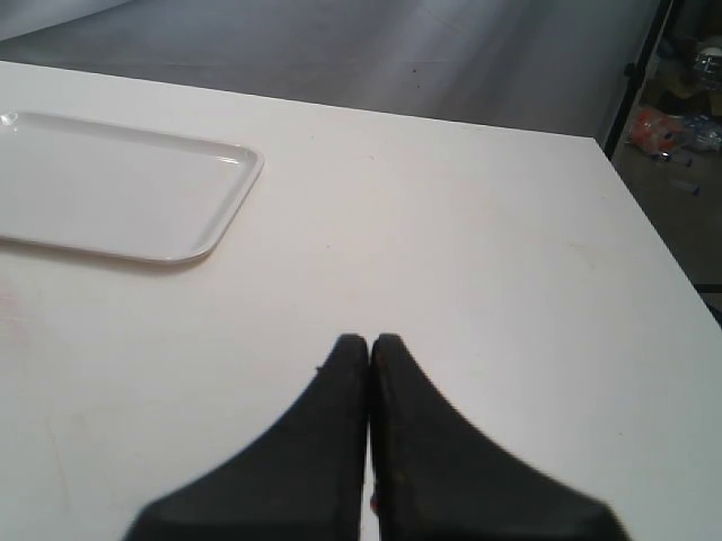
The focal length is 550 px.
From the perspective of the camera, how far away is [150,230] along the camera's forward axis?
1.515ft

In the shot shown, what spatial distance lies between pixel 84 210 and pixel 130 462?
254 mm

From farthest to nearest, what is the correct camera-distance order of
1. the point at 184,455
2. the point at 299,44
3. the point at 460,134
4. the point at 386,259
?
the point at 299,44, the point at 460,134, the point at 386,259, the point at 184,455

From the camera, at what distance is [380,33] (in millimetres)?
1265

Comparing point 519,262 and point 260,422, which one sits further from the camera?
point 519,262

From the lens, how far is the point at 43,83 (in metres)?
0.673

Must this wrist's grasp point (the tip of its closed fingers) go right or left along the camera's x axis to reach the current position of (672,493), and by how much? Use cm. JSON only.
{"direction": "right", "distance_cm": 17.9}

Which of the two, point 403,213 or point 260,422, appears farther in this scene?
point 403,213

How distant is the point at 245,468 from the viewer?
6.7cm

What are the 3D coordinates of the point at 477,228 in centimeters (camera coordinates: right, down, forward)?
(11.3, -1.9, 53.2)

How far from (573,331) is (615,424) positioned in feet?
0.277

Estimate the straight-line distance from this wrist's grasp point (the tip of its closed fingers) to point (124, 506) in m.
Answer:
0.218

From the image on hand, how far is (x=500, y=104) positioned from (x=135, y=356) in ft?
3.872

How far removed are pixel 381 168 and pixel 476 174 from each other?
110mm

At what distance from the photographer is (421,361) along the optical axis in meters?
0.382

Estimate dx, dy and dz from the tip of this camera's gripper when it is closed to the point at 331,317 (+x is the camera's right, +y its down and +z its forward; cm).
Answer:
(-2.3, 1.7, 28.6)

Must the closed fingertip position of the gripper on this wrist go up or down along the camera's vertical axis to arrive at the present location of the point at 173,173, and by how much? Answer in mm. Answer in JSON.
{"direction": "up", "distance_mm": 107}

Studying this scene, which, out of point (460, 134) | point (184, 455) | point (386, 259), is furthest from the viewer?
point (460, 134)

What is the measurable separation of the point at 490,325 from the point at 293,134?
1.137 ft

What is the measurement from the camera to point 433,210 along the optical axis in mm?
551

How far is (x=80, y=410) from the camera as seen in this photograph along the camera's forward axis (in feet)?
1.041

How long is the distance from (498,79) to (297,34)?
0.478 m

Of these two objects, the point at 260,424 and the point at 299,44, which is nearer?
the point at 260,424

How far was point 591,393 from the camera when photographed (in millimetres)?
378

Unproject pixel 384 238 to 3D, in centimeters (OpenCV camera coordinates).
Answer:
(2.2, -0.9, 49.7)

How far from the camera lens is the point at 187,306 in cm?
39.6

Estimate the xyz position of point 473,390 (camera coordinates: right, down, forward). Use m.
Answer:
(0.075, 0.094, 0.367)
